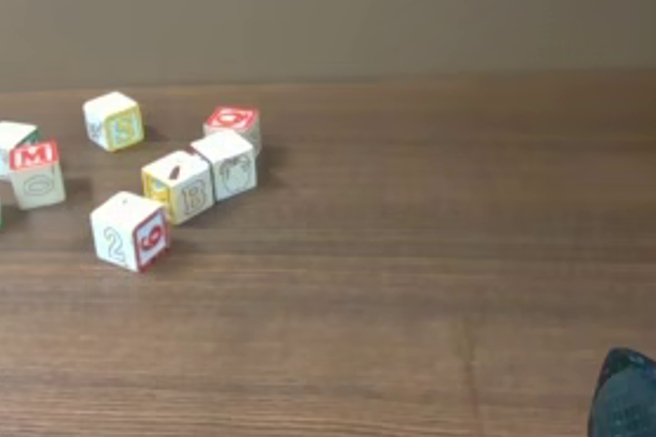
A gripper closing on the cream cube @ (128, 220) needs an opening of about 5 cm.
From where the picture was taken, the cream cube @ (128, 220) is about 41 cm away.
